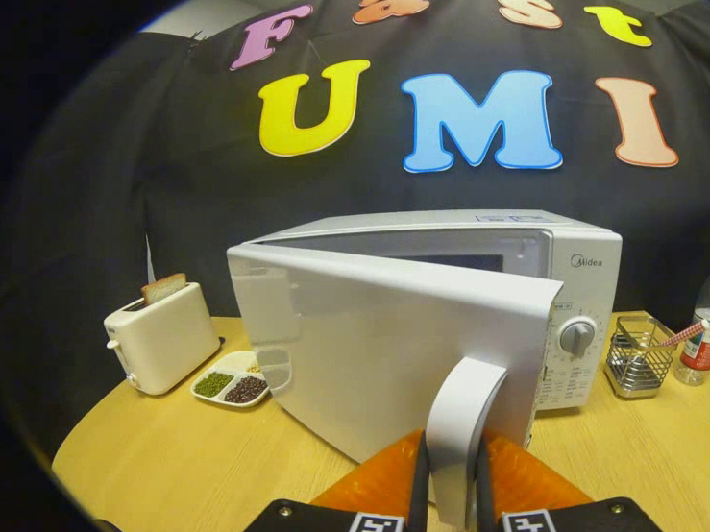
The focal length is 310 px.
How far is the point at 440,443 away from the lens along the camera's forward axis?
0.102 meters

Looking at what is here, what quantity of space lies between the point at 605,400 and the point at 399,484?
13.45 inches

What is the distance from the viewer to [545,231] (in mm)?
222

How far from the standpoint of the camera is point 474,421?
0.095 m

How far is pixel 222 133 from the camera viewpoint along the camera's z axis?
0.768 metres

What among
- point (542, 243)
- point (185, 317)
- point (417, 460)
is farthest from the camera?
point (185, 317)

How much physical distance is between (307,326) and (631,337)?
35.5 centimetres

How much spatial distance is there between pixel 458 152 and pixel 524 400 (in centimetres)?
63.0

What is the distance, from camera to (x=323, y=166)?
2.336ft

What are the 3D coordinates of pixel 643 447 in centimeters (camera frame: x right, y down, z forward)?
(27.1, 20.4, 15.8)

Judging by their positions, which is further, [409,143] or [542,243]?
[409,143]

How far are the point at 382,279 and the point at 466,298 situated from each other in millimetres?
44

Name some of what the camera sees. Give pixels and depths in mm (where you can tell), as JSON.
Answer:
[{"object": "round wooden table", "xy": [693, 471]}, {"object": "wire basket", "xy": [638, 359]}, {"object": "water bottle", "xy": [703, 353]}, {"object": "cream toaster", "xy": [160, 335]}, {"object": "white microwave", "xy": [568, 268], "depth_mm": 219}]

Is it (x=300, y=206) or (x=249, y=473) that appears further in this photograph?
(x=300, y=206)

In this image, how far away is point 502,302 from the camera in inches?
4.05

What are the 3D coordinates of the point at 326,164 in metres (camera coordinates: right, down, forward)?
(-0.081, -0.271, 0.709)

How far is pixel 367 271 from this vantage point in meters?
0.155

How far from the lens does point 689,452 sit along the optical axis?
0.114 metres
